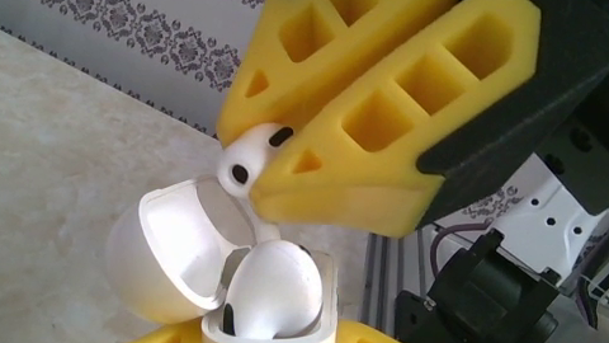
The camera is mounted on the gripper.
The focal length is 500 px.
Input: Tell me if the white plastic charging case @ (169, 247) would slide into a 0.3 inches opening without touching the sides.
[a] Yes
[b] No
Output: b
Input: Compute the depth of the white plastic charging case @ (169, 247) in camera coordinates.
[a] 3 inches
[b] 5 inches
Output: a
